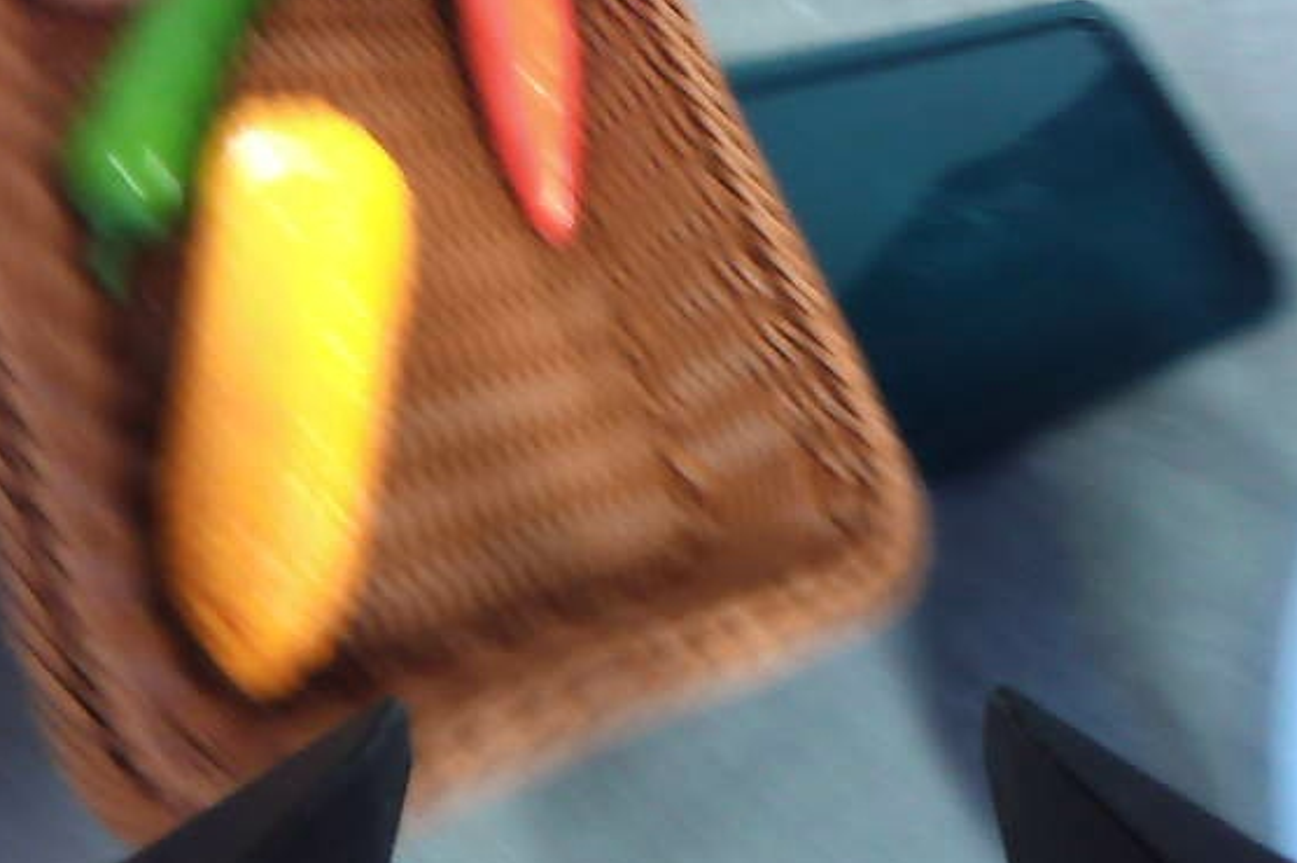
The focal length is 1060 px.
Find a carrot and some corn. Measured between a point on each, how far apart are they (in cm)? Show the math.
Carrot: pixel (516, 50), depth ≈ 30.7 cm
Corn: pixel (288, 374), depth ≈ 23.7 cm
Offset in the image plane ≈ 10.7 cm
Depth offset = 30.7 - 23.7 = 7.0 cm
Distance = √(offset in the image plane² + depth offset²) = √(10.7² + 7.0²) = 12.8 cm
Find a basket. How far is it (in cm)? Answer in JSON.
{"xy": [728, 490], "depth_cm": 30.1}
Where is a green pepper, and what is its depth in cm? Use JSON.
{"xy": [171, 82], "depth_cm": 27.0}
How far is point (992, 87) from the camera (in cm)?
44.2
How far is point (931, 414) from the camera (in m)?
0.363
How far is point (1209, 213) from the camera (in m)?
0.460
